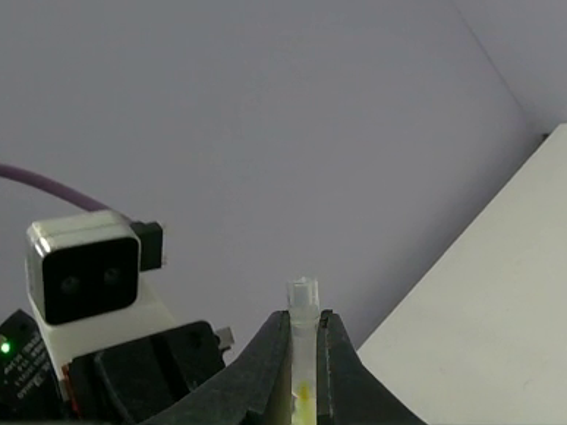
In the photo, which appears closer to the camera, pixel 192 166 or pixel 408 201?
pixel 192 166

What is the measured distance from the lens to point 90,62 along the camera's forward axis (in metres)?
0.719

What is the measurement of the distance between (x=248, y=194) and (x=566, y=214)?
410mm

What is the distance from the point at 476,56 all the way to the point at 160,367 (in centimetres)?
81.2

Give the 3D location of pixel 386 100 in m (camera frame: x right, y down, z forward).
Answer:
(0.152, -0.164, 0.852)

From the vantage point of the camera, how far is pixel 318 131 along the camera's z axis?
2.684 ft

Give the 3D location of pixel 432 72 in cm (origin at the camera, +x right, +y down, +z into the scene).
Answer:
(22.9, -21.3, 87.7)

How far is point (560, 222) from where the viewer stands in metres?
0.685

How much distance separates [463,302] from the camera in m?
0.696

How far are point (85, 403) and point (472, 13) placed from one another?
0.816 metres

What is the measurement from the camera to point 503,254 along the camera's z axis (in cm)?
72.0

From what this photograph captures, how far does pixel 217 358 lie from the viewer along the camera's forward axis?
25.0 cm

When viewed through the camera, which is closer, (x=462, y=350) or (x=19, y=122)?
(x=462, y=350)

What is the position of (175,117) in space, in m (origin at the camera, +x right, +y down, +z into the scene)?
(-0.136, -0.119, 0.753)

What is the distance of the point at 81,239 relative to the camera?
0.244 meters

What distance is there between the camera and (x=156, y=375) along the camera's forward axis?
0.773ft

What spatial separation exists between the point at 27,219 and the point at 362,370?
0.664 metres

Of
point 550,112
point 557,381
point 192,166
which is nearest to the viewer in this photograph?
point 557,381

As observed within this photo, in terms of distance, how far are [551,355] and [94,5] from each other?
0.645 meters

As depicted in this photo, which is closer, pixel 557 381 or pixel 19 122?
pixel 557 381

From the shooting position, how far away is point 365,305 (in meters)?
0.848

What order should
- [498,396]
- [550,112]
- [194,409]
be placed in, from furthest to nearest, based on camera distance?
1. [550,112]
2. [498,396]
3. [194,409]

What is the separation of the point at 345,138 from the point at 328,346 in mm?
734
